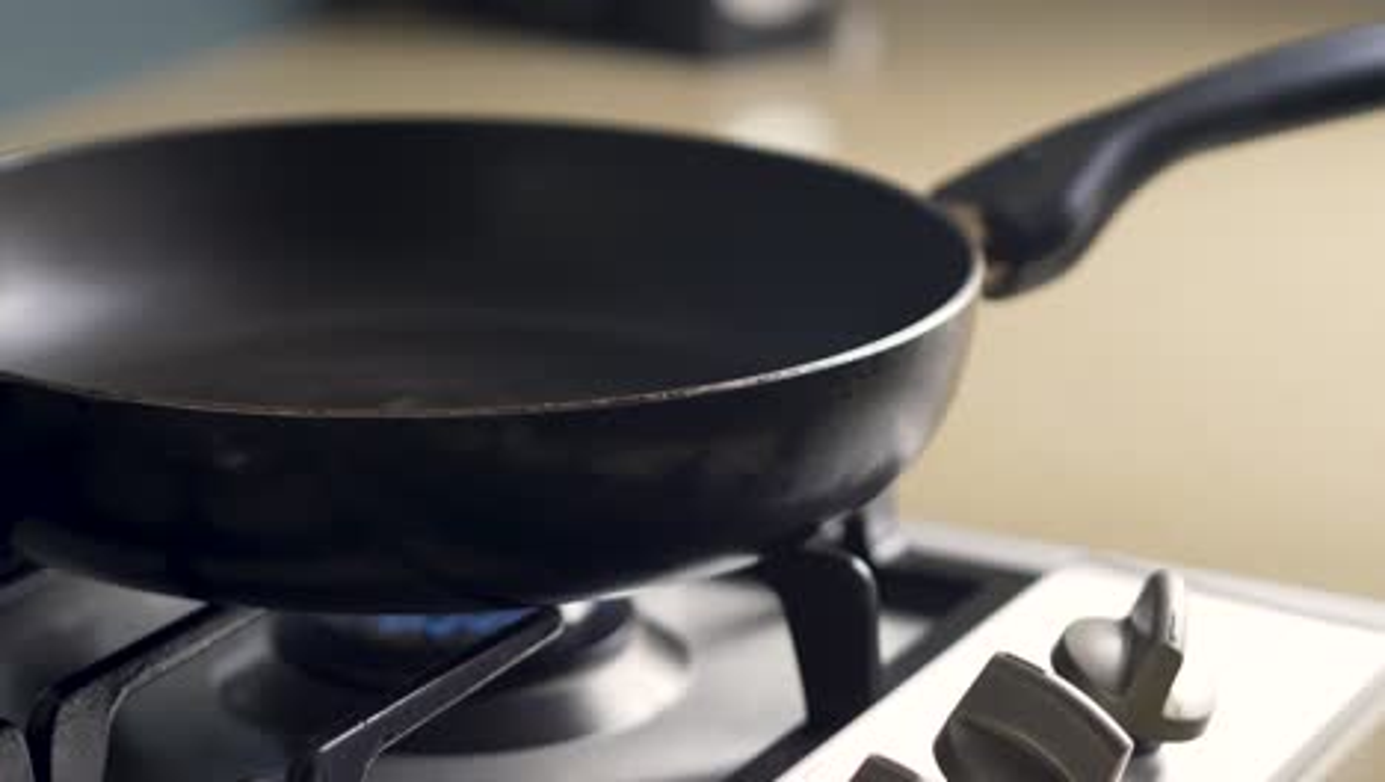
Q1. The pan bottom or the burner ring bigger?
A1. the pan bottom

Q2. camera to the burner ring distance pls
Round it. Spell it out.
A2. ninety-nine centimetres

